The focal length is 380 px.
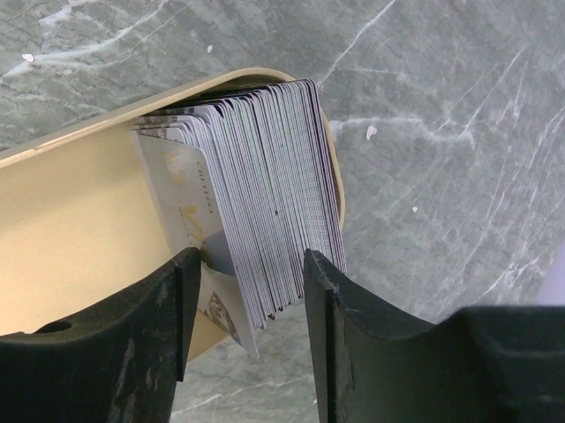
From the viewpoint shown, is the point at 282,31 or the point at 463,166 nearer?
the point at 282,31

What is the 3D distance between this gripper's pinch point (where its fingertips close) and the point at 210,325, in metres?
0.039

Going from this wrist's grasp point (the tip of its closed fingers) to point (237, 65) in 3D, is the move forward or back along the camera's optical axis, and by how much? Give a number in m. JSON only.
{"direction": "forward", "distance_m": 0.036}

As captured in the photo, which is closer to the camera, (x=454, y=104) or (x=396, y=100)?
(x=396, y=100)

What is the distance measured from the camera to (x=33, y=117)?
14.4cm

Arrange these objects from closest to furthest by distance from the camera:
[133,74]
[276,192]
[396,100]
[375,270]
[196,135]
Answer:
[196,135], [276,192], [133,74], [396,100], [375,270]

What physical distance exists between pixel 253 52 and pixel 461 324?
17.8 cm

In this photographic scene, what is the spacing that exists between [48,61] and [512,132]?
351 millimetres

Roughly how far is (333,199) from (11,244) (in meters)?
0.127

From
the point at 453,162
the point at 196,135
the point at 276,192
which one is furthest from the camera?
the point at 453,162

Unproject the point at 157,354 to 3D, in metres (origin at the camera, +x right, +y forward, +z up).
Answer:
(-0.031, 0.093, -0.035)

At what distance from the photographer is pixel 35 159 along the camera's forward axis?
5.53 inches

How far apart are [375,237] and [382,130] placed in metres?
0.073

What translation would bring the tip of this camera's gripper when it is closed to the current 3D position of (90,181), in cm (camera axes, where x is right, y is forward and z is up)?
(-6.7, 0.5, 3.0)

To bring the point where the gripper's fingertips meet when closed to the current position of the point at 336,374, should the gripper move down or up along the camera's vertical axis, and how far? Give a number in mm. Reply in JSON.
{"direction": "down", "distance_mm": 18}

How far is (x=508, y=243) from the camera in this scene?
1.251ft

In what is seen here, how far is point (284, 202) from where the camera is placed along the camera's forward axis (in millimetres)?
142

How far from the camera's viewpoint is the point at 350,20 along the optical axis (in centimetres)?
21.7

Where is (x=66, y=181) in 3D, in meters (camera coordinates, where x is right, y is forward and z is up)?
(-0.086, 0.149, 0.012)

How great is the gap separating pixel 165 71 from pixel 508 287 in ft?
1.300

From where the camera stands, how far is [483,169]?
1.072 ft

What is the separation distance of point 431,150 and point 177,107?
0.209 metres

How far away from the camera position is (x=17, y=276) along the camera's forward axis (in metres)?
0.147

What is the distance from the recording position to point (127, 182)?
163mm

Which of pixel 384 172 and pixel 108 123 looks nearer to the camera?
pixel 108 123

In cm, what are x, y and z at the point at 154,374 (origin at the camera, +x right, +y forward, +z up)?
(-3.1, 9.0, -3.9)

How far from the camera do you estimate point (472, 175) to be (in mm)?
320
